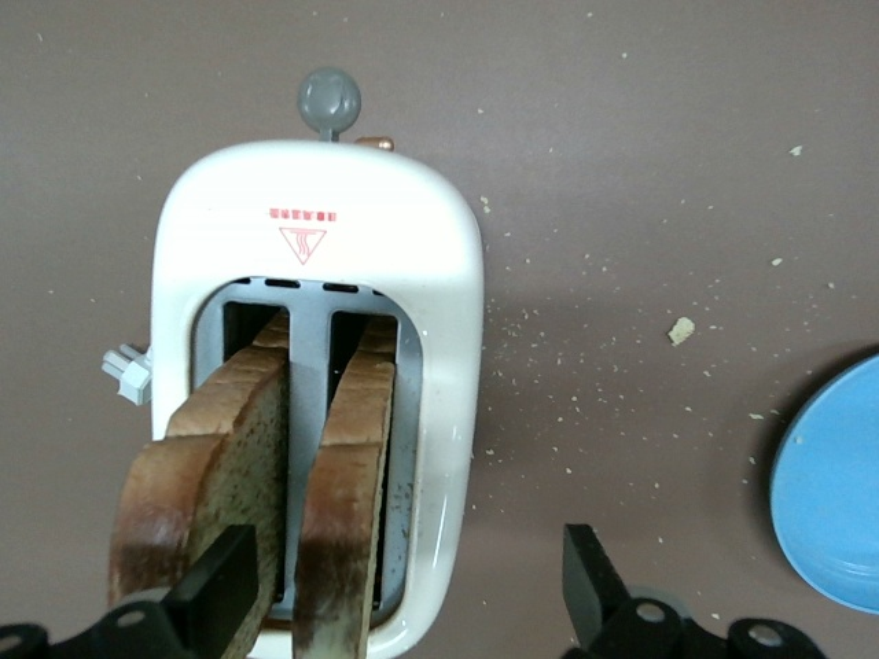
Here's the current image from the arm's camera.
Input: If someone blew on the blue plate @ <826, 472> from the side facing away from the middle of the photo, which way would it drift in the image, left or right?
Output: left
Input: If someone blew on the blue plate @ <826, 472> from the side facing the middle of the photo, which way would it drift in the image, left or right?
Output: right
